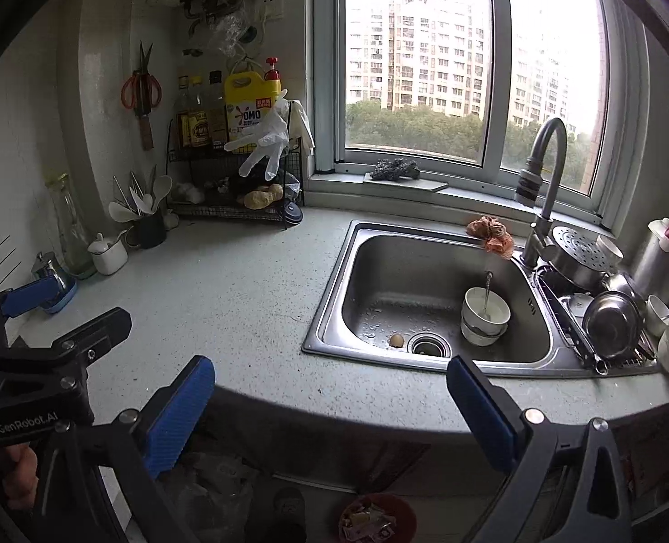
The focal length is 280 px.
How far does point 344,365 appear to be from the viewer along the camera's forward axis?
0.35 meters

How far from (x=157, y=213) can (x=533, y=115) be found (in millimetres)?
1087

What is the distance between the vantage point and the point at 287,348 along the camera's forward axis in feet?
1.21

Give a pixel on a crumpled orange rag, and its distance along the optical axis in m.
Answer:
[487,233], 0.605 m

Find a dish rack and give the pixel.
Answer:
(571, 329)

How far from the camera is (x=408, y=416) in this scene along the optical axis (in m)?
0.28

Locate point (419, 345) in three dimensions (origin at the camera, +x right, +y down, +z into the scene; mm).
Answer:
(199, 172, 614)

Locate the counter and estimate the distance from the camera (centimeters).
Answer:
(239, 295), 45.8 centimeters

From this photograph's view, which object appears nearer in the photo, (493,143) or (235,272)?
(235,272)

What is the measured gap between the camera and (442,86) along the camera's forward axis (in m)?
0.60

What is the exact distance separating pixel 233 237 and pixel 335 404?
46.7cm

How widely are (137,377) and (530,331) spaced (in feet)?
2.29

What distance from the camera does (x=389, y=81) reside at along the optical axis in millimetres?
625

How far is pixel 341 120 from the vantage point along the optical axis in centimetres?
67.8

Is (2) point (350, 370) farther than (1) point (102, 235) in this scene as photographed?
No

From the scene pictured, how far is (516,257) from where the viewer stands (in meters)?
0.57

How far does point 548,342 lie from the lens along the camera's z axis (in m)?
0.37

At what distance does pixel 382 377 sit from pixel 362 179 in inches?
21.45

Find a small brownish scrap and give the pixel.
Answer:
(396, 340)

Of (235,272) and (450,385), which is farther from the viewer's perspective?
(235,272)

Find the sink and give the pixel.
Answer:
(425, 258)

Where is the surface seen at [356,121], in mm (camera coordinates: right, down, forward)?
(64, -432, 712)
